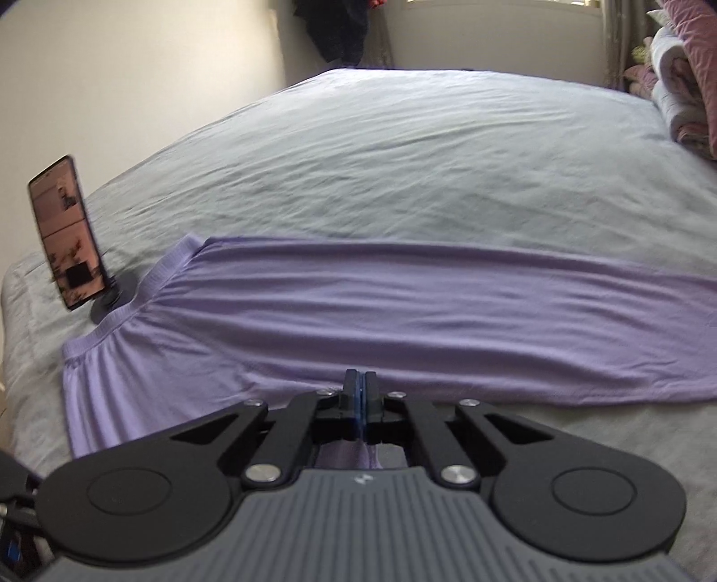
I want to know how far the round stand seen at (x=104, y=306) is from the elastic waistband seen at (x=135, y=308).
Options: 5.3 centimeters | 9.8 centimeters | 33.7 centimeters | 18.2 centimeters
9.8 centimeters

Please tell me the depth of the round stand seen at (x=104, y=306) as seen from the camera.
Options: 33.4 centimeters | 61.3 centimeters | 112.5 centimeters | 18.2 centimeters
33.4 centimeters

Which of these two is further from the camera: the elastic waistband seen at (x=135, y=308), the grey bed sheet seen at (x=403, y=156)?
Options: the elastic waistband | the grey bed sheet
the grey bed sheet

